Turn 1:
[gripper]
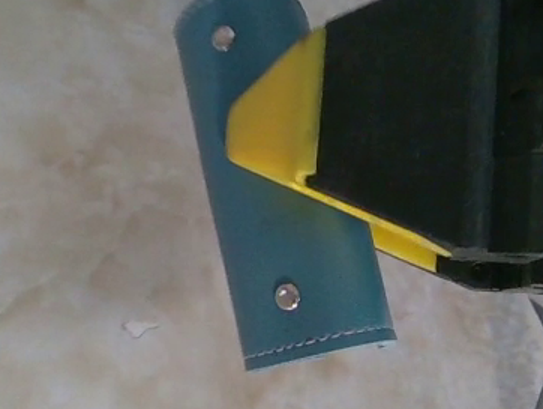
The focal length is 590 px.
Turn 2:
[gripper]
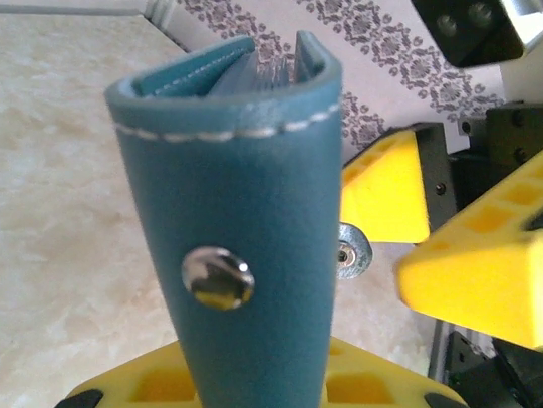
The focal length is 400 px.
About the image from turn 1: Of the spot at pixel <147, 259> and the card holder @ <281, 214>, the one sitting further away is the spot at pixel <147, 259>.
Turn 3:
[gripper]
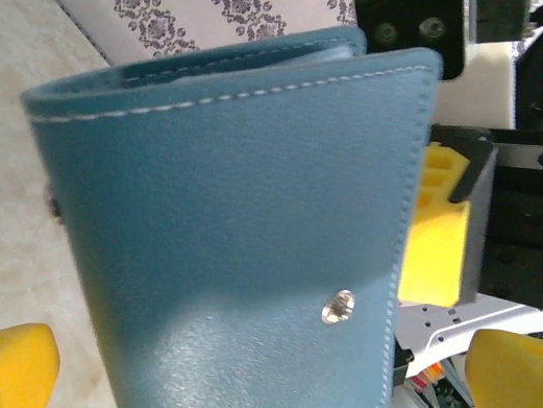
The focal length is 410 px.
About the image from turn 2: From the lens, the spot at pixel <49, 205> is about 0.347 m away.
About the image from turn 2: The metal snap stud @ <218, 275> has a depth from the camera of 0.043 m.
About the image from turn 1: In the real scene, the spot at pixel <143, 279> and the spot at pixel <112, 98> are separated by 0.084 m, point to point.
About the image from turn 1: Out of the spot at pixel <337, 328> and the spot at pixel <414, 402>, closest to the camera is the spot at pixel <337, 328>.
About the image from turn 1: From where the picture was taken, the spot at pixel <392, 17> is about 0.128 m away.
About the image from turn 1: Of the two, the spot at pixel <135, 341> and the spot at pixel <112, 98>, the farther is the spot at pixel <112, 98>.
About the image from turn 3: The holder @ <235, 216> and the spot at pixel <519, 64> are 0.215 m apart.
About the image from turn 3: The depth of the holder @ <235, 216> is 0.059 m.
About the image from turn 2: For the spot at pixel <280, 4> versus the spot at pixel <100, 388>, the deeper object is the spot at pixel <280, 4>.
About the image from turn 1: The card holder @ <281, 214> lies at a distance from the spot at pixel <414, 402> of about 0.247 m.
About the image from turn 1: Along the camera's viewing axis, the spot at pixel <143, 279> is 0.231 m out.
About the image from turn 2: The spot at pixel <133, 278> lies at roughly 0.343 m from the camera.
